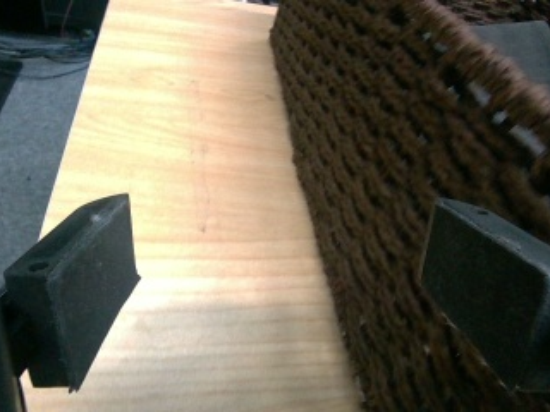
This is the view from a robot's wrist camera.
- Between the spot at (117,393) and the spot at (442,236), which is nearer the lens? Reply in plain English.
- That's the spot at (442,236).
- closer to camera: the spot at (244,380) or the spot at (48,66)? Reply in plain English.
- The spot at (244,380) is closer to the camera.
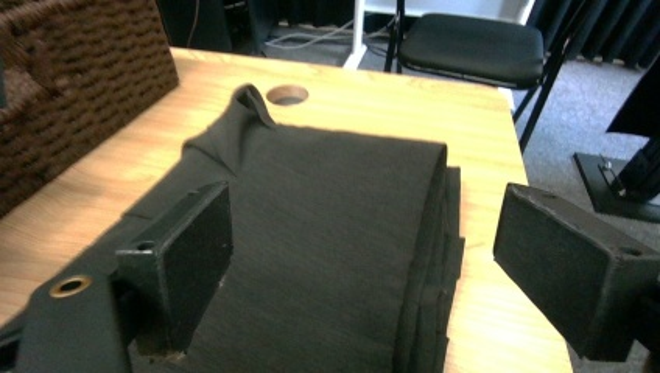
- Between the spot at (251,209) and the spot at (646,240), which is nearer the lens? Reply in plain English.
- That's the spot at (251,209).
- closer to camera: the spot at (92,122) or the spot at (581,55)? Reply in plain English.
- The spot at (92,122) is closer to the camera.
